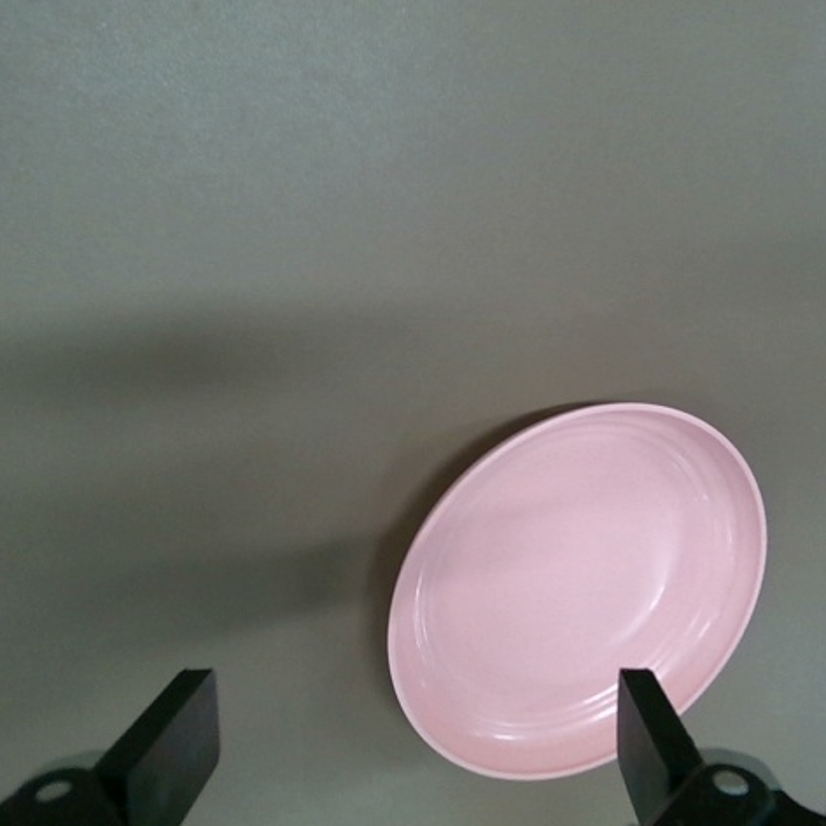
Is 10 centimetres more than the distance from the fingertips to the pink plate at pixel <599, 546>?
No
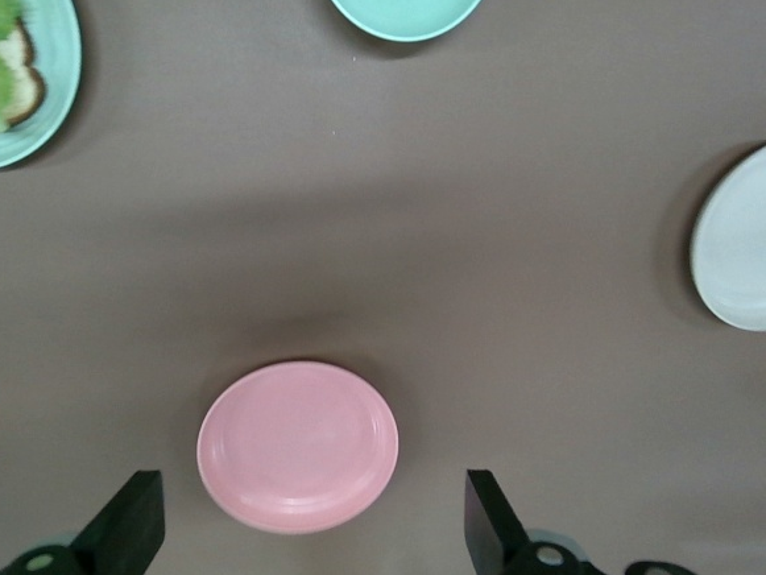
Is 90 centimetres more than the distance from the fingertips to the pink plate at pixel <298, 441>?
Yes
